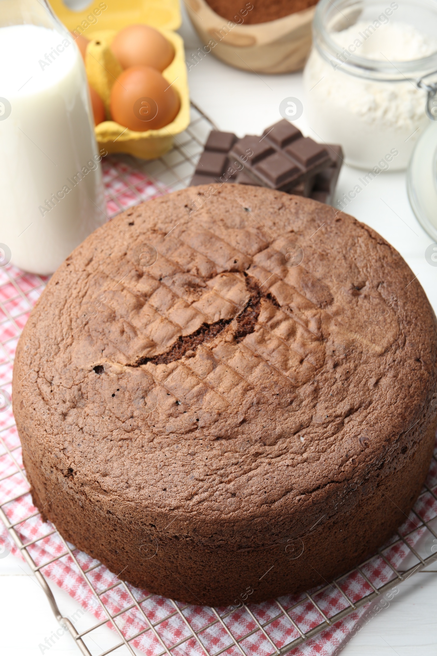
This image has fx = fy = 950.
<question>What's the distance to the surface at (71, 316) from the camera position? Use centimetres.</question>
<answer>I'd say 51.0 centimetres.</answer>
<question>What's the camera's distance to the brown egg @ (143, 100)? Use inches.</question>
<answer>The camera is 24.6 inches from the brown egg @ (143, 100).</answer>
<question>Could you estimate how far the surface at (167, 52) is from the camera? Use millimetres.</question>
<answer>Estimated at 657 millimetres.</answer>
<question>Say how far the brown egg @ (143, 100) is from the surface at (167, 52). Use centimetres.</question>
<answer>I get 5.4 centimetres.</answer>
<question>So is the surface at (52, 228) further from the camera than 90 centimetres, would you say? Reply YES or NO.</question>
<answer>NO</answer>
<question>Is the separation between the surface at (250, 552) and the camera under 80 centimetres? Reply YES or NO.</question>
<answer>YES</answer>
